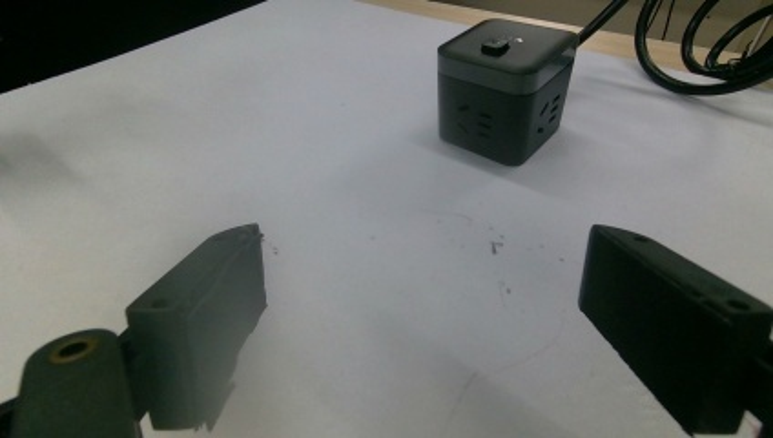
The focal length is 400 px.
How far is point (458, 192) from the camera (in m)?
0.215
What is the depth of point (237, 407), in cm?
14.5
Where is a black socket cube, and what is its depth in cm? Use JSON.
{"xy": [505, 62], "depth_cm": 19.4}
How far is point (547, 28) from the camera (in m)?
0.219
